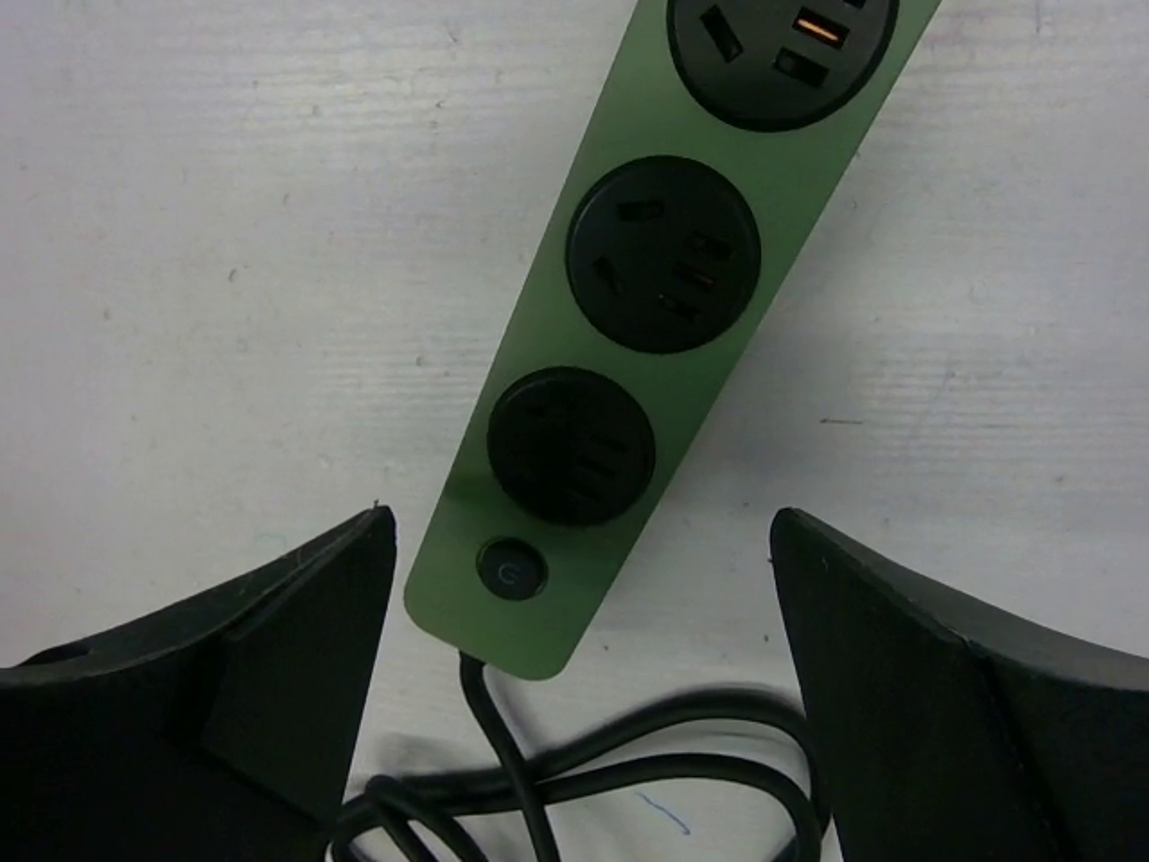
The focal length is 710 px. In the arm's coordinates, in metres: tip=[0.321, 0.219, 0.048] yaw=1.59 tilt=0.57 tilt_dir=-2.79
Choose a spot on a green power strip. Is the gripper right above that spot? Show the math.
Green power strip: at (665, 324)
Going straight down, the gripper lands at: (588, 514)
Offset right in the image ≈ 0.016 m
Offset up in the image ≈ 0.043 m
Image right, in the arm's axes = (cos(yaw), sin(yaw)) = (cos(1.59), sin(1.59)) = (-0.019, 1.000)
Image up, in the arm's axes = (-sin(yaw), cos(yaw)) = (-1.000, -0.019)
Move = offset right × image right + offset up × image up = 0.016 × (-0.019, 1.000) + 0.043 × (-1.000, -0.019) = (-0.043, 0.015) m
Target = tip + move = (0.321, 0.219) + (-0.043, 0.015) = (0.278, 0.234) m
Distance to move = √((-0.043)² + 0.015²) = 0.046 m
Lined up (within 0.02 m)? 0.046 ≥ 0.02, so no
